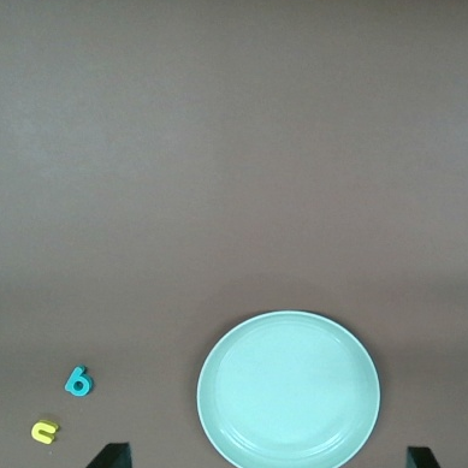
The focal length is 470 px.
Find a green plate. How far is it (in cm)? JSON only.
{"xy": [290, 396], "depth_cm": 52.4}
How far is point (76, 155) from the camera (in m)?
0.47
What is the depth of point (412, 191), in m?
0.49
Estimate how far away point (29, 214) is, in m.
0.48
